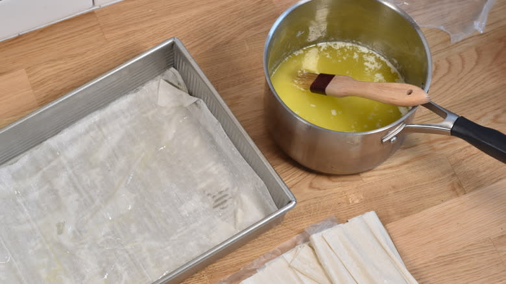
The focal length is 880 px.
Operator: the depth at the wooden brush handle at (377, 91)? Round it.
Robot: 0.92 m
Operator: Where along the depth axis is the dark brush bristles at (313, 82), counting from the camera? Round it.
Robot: 0.97 m
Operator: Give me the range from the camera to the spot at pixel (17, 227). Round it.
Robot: 0.96 m
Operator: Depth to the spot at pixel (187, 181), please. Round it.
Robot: 0.99 m
